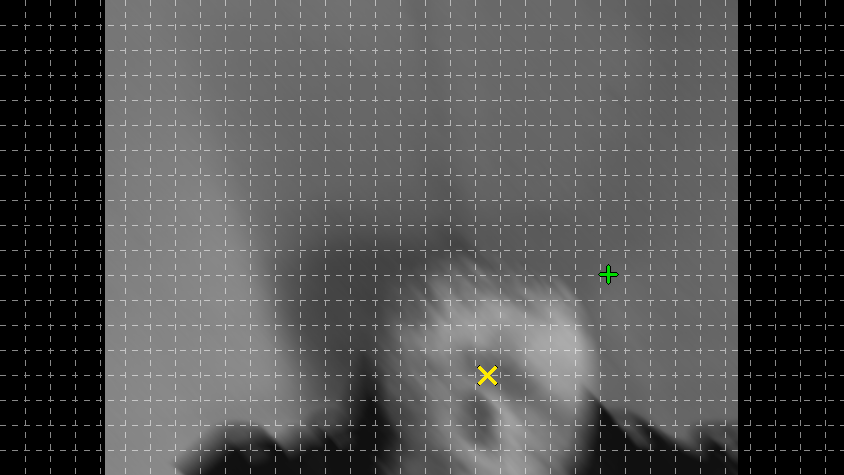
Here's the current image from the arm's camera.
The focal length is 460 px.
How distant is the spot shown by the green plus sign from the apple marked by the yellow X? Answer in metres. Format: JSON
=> {"value_m": 0.073}
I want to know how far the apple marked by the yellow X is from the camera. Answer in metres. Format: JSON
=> {"value_m": 0.119}
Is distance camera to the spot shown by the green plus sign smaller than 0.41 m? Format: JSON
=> {"value": true}
